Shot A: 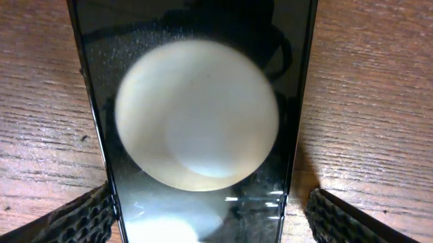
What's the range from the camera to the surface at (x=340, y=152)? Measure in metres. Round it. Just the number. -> 0.09
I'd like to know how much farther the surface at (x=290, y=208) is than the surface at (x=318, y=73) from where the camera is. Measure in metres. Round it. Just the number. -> 0.02
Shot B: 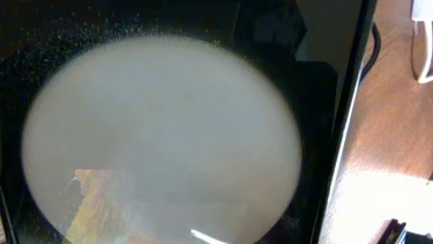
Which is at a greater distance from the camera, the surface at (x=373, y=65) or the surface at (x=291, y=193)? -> surface at (x=373, y=65)
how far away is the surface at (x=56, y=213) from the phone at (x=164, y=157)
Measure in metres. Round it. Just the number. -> 0.03
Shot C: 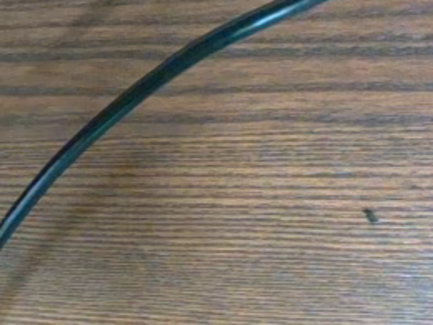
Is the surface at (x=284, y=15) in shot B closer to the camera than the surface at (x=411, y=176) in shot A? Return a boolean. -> True
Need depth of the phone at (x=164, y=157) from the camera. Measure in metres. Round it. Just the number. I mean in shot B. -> 0.08
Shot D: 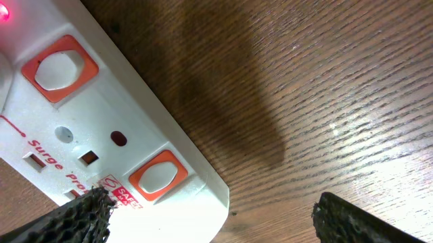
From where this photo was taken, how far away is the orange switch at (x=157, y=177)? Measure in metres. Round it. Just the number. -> 0.09
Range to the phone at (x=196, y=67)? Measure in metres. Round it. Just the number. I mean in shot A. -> 0.07
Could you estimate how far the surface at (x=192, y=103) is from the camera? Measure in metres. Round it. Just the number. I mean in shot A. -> 0.08
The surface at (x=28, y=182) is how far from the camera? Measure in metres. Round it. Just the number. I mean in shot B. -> 0.07
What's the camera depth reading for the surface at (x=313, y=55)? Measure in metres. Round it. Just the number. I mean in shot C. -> 0.17
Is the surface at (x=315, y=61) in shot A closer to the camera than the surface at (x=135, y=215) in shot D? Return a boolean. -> True
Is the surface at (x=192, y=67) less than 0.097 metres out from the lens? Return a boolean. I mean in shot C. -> False
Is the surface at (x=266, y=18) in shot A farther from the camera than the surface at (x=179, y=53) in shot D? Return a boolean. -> False
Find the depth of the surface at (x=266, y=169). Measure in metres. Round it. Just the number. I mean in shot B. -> 0.08
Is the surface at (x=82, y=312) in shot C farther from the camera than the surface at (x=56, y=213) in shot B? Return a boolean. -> True
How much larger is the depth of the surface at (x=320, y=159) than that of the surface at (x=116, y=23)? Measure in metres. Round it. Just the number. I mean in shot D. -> 0.02
